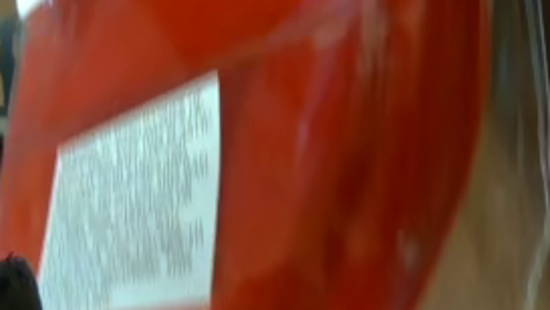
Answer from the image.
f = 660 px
From where this photo was taken, how far away is the surface at <532, 220>, in millimeters? A rough figure will do. -> 127
Does the surface at <379, 149> lie farther from the camera than the surface at <534, 202>? Reply YES or NO. -> NO
What's the z-distance of the surface at <506, 111> from the camera, in millimeters? A rough figure will do. -> 122
Depth of the surface at <504, 115> from the viewer, in millimeters? A rough figure will do. -> 123
Say how far the surface at <532, 220> is from the surface at <548, 258>. Measure in millimeters. A rough figure will do. -> 8
Please tell me the depth of the surface at <548, 258> as seen from the camera. Measure in millimeters. A rough figure will do. -> 126
Measure the surface at <534, 202> to the surface at <506, 111>, straight line. Measure in millimeters. A rough figure will do. -> 19
